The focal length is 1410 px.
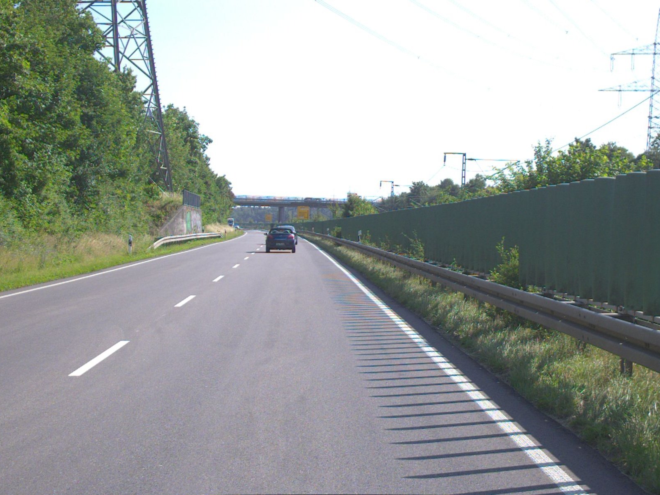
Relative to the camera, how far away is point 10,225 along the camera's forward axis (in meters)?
47.8

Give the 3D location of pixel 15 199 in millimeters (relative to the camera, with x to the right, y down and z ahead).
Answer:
(-11067, -1700, 49719)

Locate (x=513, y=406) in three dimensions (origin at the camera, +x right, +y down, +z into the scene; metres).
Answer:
(1.56, 1.34, 11.99)

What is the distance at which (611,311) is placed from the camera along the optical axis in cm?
1359

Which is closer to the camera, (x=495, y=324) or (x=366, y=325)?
(x=495, y=324)

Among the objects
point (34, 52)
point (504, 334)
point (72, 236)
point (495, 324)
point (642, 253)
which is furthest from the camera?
point (72, 236)

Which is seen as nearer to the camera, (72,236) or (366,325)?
(366,325)

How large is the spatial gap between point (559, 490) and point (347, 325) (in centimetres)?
1321

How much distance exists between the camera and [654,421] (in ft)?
32.4

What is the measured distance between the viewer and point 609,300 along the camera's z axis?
1356 centimetres

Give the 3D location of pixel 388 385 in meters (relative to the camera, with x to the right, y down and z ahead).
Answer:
(0.56, 1.31, 13.58)

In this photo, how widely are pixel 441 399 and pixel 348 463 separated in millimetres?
3361

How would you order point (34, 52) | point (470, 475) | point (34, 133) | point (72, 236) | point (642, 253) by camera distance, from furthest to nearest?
point (72, 236), point (34, 133), point (34, 52), point (642, 253), point (470, 475)

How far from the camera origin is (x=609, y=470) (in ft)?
29.4

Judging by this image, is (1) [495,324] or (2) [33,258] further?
(2) [33,258]

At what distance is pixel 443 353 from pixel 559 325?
2.62 m

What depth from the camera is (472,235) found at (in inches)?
1010

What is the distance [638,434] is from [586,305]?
5.01m

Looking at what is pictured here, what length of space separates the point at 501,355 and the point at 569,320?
5.85 feet

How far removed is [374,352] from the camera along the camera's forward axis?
17.0 meters

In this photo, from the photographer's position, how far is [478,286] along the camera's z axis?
22100mm

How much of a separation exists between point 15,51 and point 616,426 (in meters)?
30.3

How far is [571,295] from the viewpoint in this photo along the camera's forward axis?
51.1 feet
